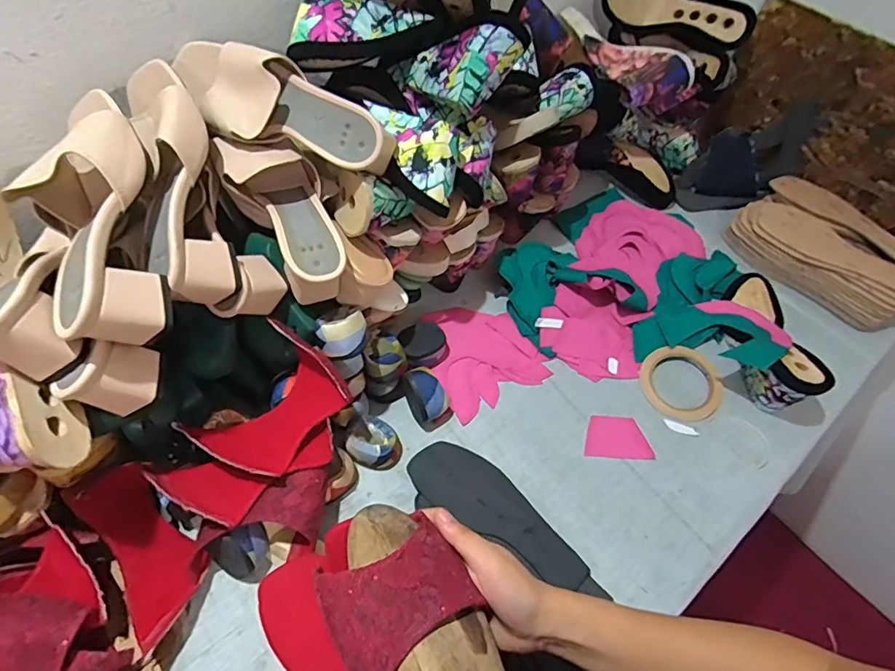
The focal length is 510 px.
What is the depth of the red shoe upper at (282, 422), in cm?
49.8
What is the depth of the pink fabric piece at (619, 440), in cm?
61.9
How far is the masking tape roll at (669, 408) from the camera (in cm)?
65.3
